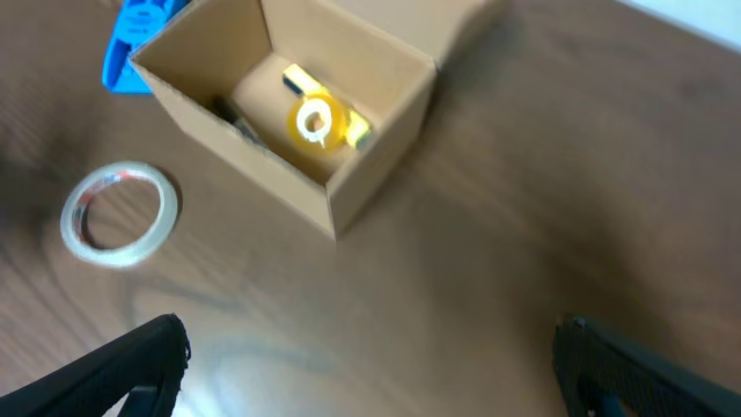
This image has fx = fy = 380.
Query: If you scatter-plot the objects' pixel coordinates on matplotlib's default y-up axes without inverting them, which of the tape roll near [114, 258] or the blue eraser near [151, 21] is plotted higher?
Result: The tape roll.
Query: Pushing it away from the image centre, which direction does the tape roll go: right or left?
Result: Left.
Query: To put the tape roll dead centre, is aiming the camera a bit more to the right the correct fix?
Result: No.
